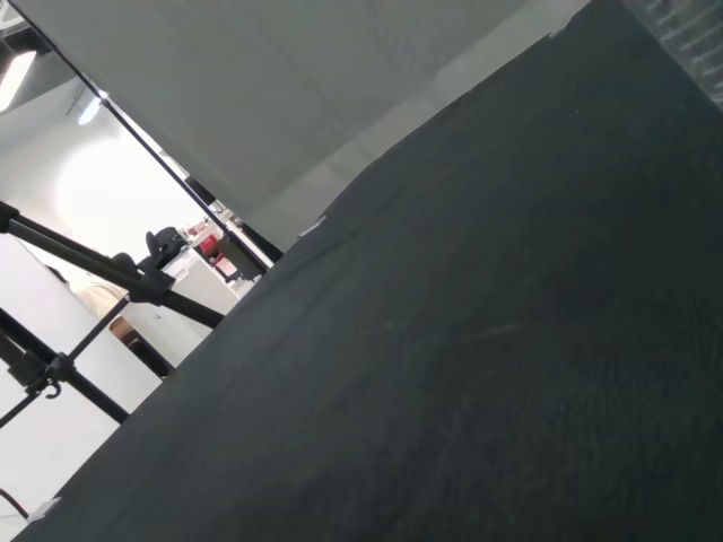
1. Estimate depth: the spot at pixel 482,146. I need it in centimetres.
The spot at pixel 482,146 sits about 50.3 centimetres away.
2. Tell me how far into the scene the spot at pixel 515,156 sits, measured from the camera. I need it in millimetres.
It's 411 millimetres away.
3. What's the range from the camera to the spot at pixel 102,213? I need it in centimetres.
The camera is 799.1 centimetres from the spot at pixel 102,213.
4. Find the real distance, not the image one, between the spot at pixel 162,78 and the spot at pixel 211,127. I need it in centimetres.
Around 19.5 centimetres.
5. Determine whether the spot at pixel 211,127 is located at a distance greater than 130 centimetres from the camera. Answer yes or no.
Yes.
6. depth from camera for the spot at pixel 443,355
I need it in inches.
The camera is 9.8 inches from the spot at pixel 443,355.
